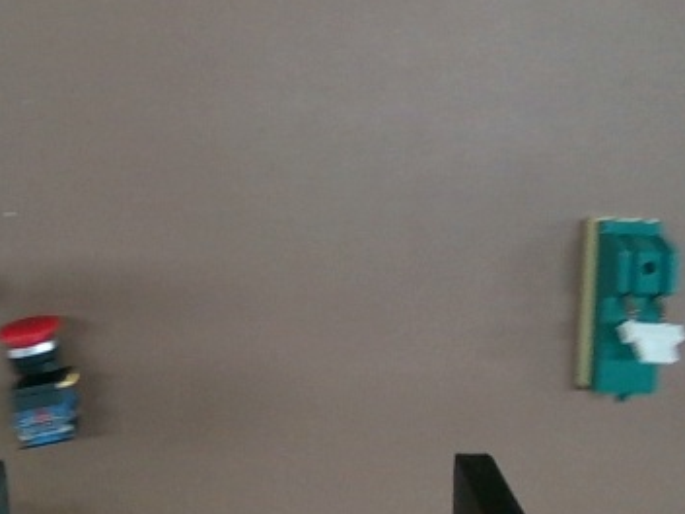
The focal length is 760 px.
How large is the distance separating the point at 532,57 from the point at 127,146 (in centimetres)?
28.4

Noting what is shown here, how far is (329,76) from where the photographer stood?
502mm

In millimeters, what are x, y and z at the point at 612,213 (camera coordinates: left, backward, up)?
(-190, -548, 32)

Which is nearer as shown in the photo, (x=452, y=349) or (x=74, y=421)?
(x=74, y=421)

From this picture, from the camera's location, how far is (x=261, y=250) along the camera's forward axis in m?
0.509

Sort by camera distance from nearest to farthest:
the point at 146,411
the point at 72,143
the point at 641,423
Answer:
the point at 72,143
the point at 146,411
the point at 641,423

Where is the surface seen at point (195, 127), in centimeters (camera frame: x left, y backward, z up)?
(9.8, -49.1, 8.6)

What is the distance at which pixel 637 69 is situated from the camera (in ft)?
1.763

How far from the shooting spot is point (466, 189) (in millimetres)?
527

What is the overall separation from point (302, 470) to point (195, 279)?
0.151 meters

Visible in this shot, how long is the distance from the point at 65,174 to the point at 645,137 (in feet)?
1.319

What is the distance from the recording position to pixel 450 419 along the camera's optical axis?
1.792 feet

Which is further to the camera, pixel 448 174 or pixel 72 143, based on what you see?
pixel 448 174

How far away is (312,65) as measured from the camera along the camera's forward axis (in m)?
0.499

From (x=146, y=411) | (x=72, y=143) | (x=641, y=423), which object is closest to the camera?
(x=72, y=143)

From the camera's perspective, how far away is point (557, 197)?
21.23 inches

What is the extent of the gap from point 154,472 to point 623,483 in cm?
33.4

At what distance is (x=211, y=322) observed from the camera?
509 mm

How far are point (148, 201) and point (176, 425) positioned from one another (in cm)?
15.2

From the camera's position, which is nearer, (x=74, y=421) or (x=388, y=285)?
(x=74, y=421)

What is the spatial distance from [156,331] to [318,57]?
0.701 feet

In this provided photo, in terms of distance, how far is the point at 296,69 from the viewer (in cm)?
49.7

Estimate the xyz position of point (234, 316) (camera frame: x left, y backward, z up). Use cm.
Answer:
(7.3, -51.1, -4.0)
